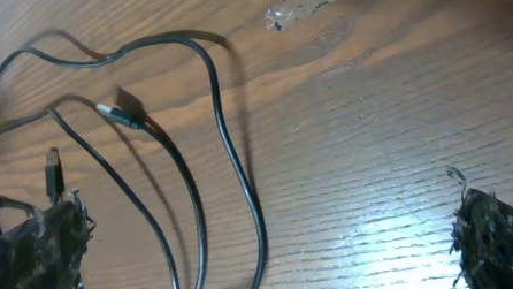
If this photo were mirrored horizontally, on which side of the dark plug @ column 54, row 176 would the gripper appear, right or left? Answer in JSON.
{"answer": "left"}
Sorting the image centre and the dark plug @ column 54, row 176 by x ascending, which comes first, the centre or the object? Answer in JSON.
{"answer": "the object"}
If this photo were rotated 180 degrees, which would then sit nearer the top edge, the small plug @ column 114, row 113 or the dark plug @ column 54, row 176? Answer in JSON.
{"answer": "the dark plug"}
